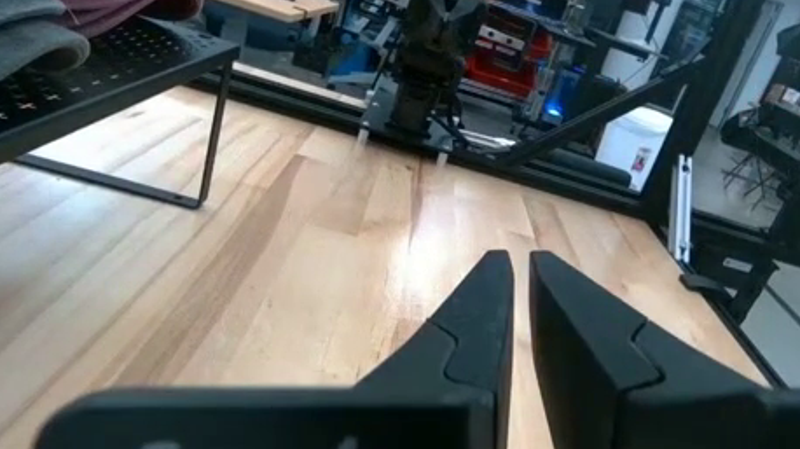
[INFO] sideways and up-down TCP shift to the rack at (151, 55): 207 millimetres left, 11 millimetres up.
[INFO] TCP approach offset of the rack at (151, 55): 251 millimetres.
